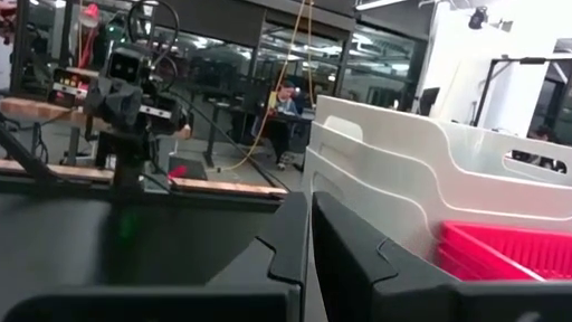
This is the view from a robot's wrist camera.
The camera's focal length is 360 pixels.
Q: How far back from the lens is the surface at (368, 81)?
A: Roughly 468.3 centimetres
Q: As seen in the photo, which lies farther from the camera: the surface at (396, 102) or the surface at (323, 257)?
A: The surface at (396, 102)
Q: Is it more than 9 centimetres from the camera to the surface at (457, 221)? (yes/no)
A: Yes
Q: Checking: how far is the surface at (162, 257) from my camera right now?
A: Roughly 52.9 centimetres
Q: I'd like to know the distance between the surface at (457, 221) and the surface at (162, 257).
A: Roughly 43.7 centimetres
